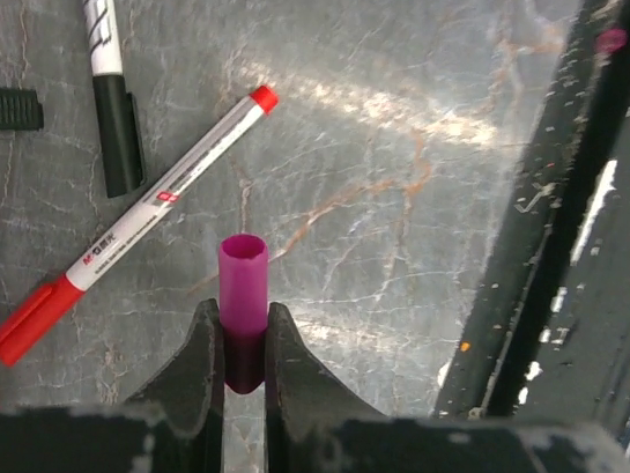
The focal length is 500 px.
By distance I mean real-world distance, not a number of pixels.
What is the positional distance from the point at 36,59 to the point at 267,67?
0.267ft

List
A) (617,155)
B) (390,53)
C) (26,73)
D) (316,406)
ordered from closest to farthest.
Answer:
(316,406), (26,73), (390,53), (617,155)

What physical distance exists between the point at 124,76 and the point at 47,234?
0.211 ft

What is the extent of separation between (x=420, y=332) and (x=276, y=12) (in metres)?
0.14

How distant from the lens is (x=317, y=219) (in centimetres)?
19.9

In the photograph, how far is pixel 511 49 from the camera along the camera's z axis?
20.4 centimetres

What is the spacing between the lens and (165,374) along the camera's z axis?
0.09m

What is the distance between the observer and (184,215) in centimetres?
18.7

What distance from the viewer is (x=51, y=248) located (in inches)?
6.99

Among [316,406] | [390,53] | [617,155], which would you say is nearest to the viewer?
[316,406]

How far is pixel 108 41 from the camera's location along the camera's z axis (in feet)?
0.53

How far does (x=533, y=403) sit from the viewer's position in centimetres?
23.7

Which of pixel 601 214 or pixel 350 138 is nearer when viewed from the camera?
pixel 350 138

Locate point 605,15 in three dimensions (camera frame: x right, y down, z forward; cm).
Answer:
(12.1, -9.3, 22.7)

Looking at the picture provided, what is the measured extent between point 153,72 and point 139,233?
2.28 inches

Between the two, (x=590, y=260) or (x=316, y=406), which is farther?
(x=590, y=260)

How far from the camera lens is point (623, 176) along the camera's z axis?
0.736 feet

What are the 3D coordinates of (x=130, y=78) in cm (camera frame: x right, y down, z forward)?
(-6.6, -5.7, 17.4)

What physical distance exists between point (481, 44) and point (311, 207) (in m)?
0.09

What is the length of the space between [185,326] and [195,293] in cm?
1.5

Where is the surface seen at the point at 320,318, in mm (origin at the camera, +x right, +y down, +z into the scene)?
(2, 34, 207)

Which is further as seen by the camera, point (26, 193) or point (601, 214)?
point (601, 214)

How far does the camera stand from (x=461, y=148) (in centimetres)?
20.7
